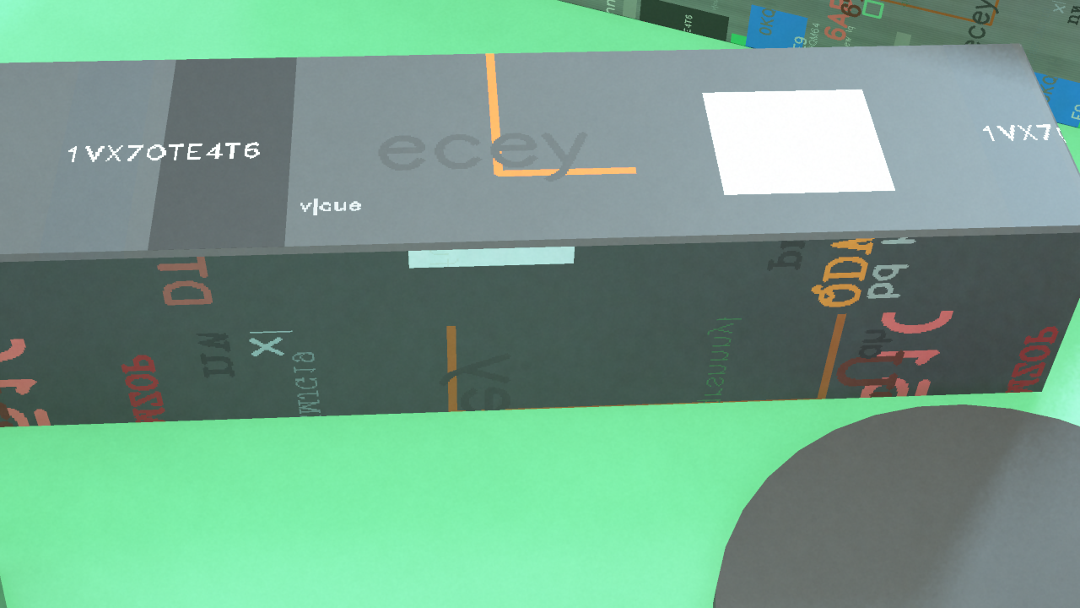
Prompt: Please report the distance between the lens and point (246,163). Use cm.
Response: 24.1

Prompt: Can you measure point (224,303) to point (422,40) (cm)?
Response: 11.0

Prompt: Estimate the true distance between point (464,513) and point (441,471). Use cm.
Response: 0.9

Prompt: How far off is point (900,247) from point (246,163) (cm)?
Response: 10.1

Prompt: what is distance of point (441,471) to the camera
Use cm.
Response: 25.0

